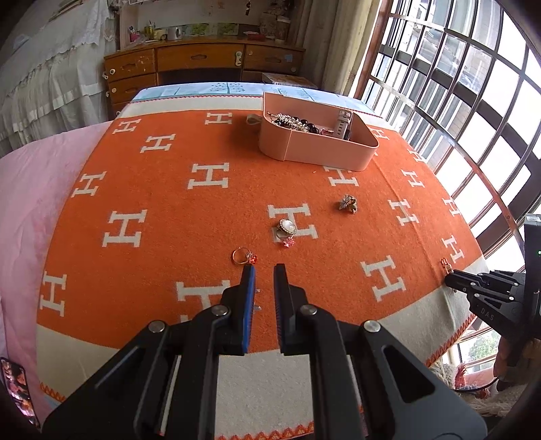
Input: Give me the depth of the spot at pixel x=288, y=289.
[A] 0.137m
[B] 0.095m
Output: B
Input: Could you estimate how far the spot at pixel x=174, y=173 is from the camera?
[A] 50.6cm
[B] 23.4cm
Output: B
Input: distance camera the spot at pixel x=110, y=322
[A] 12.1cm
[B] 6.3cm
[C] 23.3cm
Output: A
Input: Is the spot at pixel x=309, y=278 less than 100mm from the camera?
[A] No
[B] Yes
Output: A
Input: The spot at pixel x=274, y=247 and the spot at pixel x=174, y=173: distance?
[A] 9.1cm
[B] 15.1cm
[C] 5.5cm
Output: B
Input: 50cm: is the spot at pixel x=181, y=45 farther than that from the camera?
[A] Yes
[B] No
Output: A
